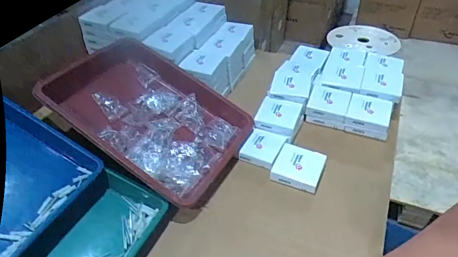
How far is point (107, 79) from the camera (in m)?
0.652
